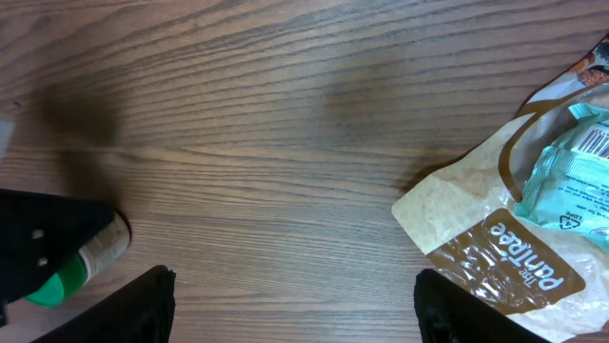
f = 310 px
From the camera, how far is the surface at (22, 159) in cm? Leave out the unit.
34
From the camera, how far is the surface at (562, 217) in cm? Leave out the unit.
18
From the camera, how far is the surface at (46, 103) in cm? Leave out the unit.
30
